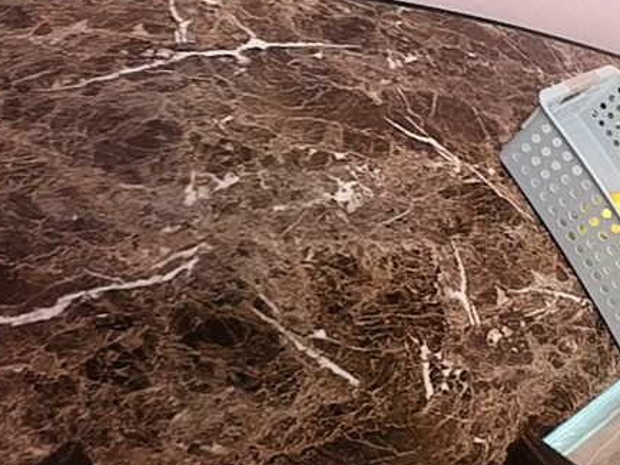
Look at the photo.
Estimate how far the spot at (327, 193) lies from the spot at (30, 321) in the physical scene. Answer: 22.5 cm
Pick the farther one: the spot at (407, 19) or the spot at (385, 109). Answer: The spot at (407, 19)
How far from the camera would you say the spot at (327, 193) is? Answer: 36.6 cm
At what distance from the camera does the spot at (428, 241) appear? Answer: 37.7 cm
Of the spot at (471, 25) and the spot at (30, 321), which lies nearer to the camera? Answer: The spot at (30, 321)
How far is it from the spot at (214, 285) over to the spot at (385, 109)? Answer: 22.6 cm
